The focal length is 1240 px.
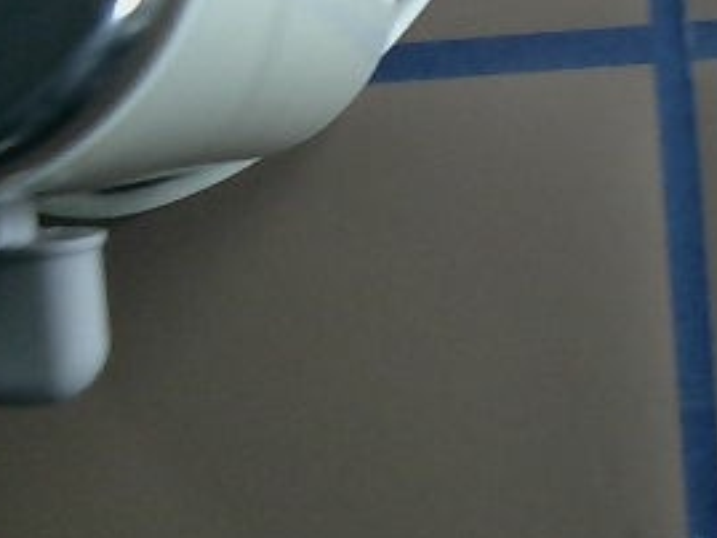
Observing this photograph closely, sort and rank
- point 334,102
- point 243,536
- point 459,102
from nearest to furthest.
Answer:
point 334,102
point 459,102
point 243,536

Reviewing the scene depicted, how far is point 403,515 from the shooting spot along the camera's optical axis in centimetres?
33.0

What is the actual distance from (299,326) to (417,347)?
0.102 ft

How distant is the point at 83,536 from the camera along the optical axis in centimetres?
34.4

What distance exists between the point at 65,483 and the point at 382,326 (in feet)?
0.310

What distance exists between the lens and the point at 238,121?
20.9 cm

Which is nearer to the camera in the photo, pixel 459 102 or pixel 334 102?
pixel 334 102

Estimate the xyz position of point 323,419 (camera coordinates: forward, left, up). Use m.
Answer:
(0.330, 0.009, -0.039)

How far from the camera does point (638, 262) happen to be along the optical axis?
0.312 meters

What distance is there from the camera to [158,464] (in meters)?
0.339

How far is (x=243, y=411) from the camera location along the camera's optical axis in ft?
1.094

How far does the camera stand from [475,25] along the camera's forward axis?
0.311 m

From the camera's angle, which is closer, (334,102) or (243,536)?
(334,102)

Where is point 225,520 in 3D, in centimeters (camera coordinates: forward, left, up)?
(33.8, 3.4, -6.6)

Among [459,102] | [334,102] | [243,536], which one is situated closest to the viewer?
[334,102]

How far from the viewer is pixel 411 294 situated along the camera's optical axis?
32.2 centimetres

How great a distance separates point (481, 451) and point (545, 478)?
0.059 ft

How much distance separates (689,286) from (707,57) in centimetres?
5.9

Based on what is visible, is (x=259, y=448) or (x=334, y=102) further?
(x=259, y=448)

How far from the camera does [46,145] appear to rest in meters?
0.144

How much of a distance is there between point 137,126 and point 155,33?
0.017m

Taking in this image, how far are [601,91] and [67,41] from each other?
19.4 cm

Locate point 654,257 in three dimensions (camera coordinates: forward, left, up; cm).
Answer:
(31.1, -7.5, 0.3)
